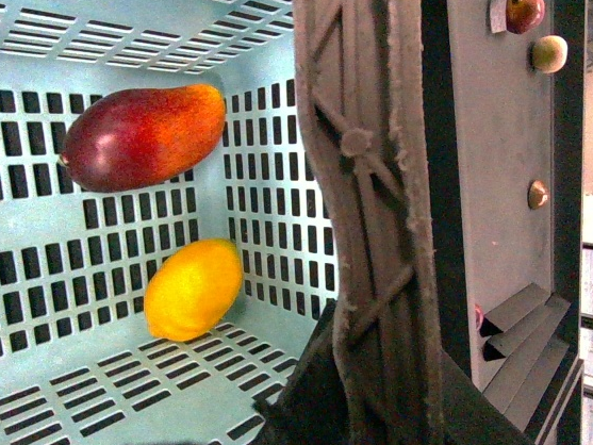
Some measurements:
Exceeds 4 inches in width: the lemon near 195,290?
No
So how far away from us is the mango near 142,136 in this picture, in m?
Looks like 0.270 metres.
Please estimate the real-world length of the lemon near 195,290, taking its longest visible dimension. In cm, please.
9.5 centimetres end to end.
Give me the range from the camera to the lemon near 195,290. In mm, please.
Roughly 320 millimetres.
